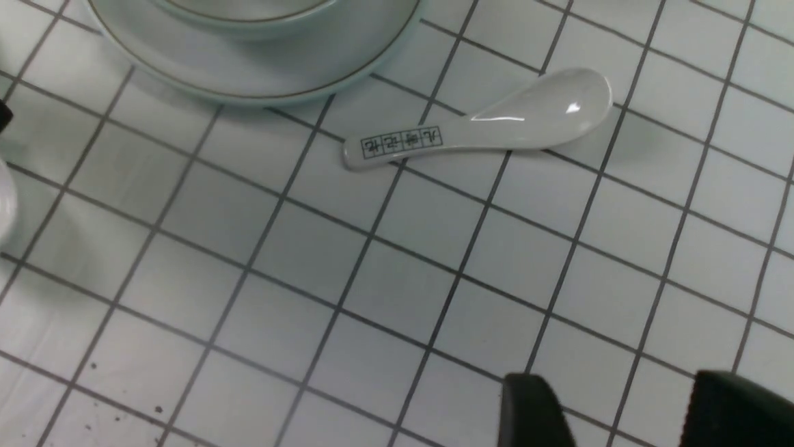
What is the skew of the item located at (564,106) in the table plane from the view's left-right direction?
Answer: 8 degrees
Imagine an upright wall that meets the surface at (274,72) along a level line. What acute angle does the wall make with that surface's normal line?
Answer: 1 degree
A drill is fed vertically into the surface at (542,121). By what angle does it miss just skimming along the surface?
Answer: 63 degrees
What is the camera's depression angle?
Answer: 74 degrees
